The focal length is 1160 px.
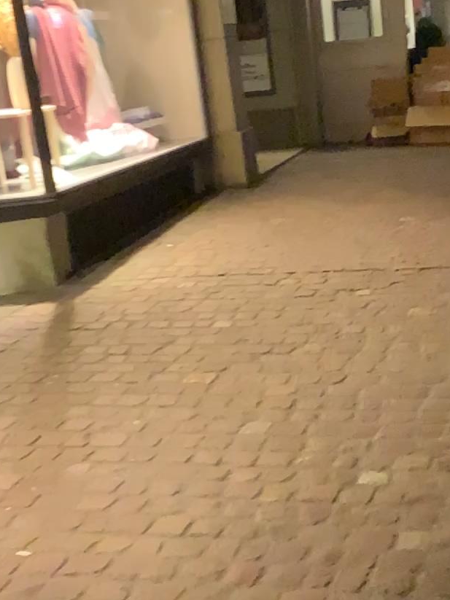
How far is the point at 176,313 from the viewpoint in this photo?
189 inches

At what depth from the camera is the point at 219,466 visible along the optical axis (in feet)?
10.8

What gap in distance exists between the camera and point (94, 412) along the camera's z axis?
3.82 meters

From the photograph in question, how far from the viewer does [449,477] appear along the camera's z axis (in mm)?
3036

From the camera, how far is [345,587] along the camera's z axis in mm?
2574

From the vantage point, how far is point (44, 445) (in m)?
3.61
